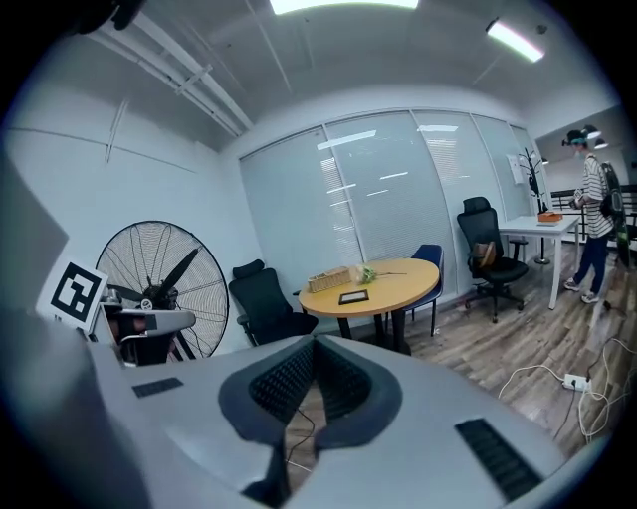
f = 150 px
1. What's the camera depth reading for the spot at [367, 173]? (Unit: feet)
4.4 feet
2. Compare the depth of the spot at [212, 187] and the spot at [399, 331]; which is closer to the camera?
the spot at [399, 331]
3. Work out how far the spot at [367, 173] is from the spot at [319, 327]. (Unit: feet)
5.7 feet
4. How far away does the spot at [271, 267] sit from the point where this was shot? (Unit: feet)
5.1 feet
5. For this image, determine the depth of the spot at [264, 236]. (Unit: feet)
5.1 feet
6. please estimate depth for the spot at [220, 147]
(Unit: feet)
4.7 feet
